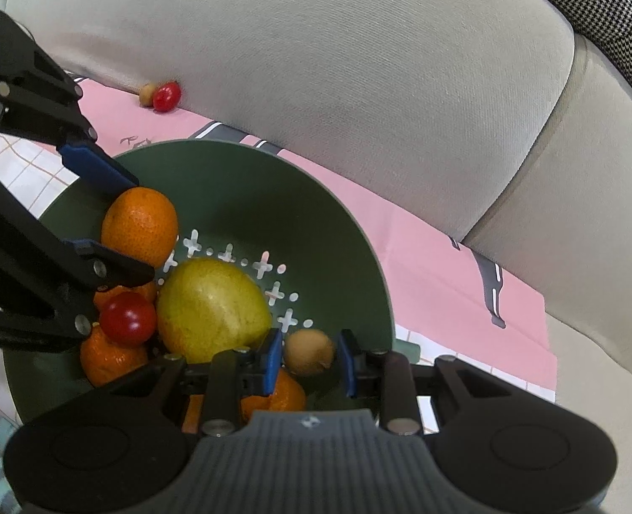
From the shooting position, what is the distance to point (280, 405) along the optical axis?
0.441ft

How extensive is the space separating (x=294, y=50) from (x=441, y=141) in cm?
15.6

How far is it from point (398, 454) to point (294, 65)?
292mm

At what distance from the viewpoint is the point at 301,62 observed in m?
0.247

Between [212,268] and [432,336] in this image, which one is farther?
[432,336]

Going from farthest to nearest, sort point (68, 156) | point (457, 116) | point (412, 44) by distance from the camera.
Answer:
point (457, 116)
point (412, 44)
point (68, 156)

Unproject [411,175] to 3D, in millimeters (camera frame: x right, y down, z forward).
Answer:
(91, -77, 287)

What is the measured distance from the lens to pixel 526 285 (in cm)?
30.3

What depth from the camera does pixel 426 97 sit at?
0.239m

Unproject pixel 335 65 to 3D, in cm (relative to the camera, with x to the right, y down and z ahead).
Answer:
(1.7, -16.8, 24.2)

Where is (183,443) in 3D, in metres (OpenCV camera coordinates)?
(-0.026, 0.036, 0.050)

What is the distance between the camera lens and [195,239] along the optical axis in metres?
0.210

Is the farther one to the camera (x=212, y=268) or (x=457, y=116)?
(x=457, y=116)

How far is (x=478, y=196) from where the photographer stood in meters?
0.279

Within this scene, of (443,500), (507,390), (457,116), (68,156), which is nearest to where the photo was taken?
(443,500)

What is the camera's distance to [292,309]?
20.7 cm

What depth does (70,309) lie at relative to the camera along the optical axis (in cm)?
8.5

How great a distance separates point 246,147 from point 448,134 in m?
0.187

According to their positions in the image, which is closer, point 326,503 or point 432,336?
point 326,503

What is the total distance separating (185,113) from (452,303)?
1.049 feet

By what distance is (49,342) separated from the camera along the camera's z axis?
0.075 m

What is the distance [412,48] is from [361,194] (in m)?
0.146

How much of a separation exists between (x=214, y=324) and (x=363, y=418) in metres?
0.103
